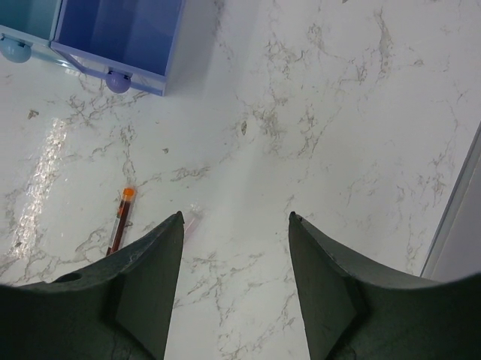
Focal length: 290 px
What is the depth gap between the gripper fingertips and the purple-blue bin near 119,41, along the approach direction only in millimetres?
Approximately 186mm

left/right distance from the fingertips to the purple-blue bin near 119,41
Answer in millimetres.
Left: 105mm

